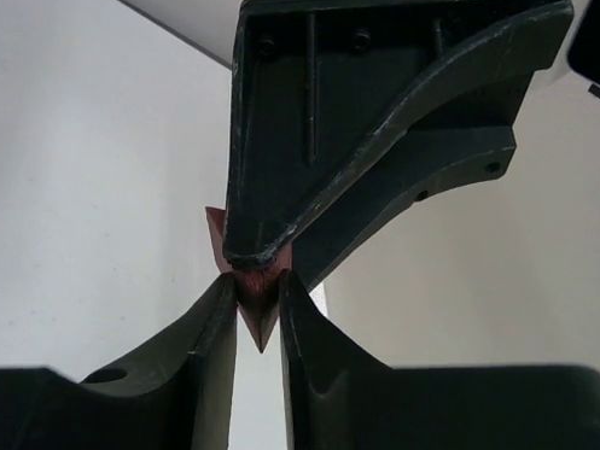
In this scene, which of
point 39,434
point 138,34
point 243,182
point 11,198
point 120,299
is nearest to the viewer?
point 39,434

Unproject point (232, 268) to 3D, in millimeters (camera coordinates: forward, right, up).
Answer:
(144, -21, -13)

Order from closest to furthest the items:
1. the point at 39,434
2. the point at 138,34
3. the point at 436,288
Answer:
the point at 39,434, the point at 436,288, the point at 138,34

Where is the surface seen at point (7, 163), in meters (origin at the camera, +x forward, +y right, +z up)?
(0.438, -0.279, 0.059)

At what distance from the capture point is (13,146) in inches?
17.68

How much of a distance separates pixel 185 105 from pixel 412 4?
1.858 feet

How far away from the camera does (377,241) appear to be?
696mm

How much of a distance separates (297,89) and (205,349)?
92 mm

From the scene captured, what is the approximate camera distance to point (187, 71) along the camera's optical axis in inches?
27.67

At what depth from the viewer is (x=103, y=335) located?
442 millimetres

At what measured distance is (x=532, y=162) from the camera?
0.568m

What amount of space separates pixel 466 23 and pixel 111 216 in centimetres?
43.7

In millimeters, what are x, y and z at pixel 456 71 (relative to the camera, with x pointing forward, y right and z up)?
(145, 47, 46)

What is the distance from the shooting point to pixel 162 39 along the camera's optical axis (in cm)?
69.0

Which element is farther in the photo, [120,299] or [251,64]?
[120,299]

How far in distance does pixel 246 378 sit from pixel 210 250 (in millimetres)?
159

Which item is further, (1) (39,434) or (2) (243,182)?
(2) (243,182)

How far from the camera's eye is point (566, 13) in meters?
0.141

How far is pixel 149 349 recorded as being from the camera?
0.285ft

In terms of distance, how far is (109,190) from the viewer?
0.512 m

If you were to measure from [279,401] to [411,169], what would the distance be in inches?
17.95

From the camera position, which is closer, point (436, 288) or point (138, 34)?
point (436, 288)

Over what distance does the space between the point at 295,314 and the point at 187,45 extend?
714 millimetres
